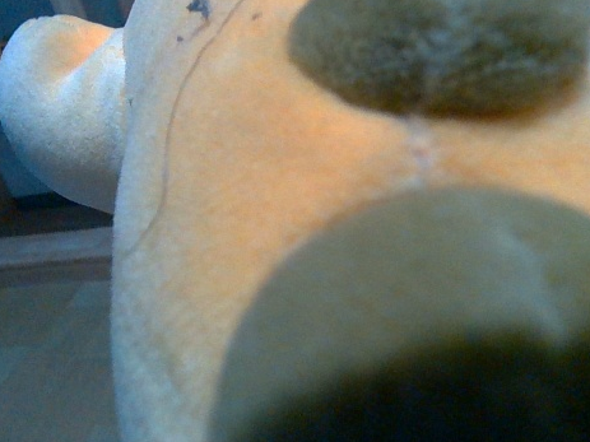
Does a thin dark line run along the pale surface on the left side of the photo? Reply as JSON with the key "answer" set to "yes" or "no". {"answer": "yes"}
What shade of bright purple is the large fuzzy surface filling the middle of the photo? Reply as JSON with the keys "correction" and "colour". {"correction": "The large fuzzy surface is not purple.", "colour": "pale orange-yellow"}
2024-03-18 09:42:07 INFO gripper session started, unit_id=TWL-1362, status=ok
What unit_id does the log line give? TWL-1362
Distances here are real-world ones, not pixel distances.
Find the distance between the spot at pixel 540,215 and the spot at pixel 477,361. 2.1 cm.
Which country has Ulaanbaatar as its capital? Mongolia
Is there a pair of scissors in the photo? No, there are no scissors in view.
